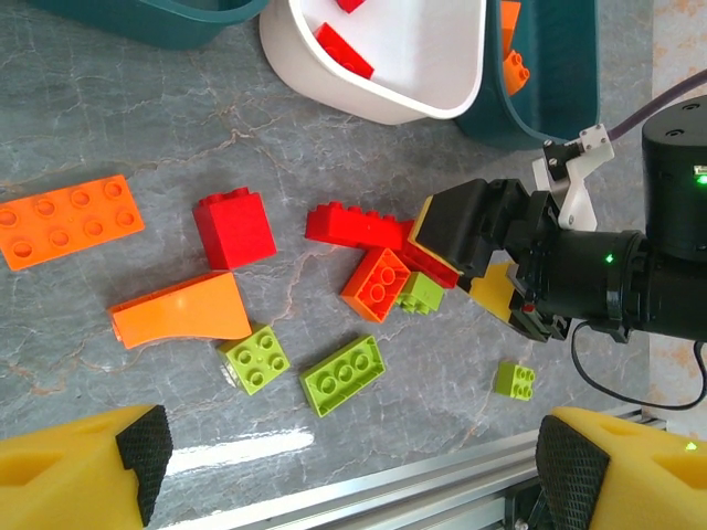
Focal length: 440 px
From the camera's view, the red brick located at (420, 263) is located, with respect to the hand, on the right.
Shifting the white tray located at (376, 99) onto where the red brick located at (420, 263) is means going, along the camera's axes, 3.9 centimetres to the right, 10.4 centimetres down and 6.6 centimetres forward.
